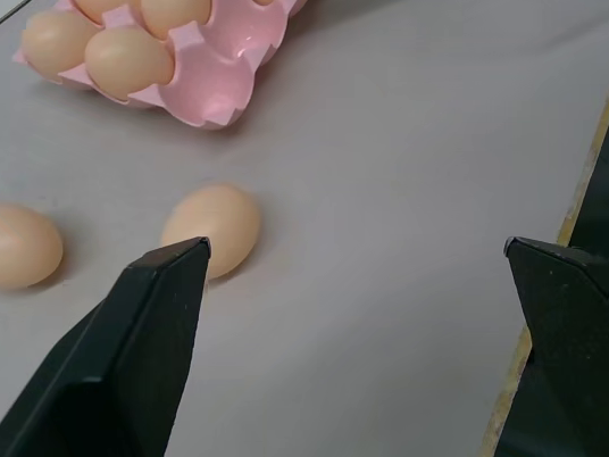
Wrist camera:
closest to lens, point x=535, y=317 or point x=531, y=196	point x=535, y=317
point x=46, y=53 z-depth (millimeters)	240
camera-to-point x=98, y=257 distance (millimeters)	219
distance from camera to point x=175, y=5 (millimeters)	246
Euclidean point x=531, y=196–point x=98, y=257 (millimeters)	216
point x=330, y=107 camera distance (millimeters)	255
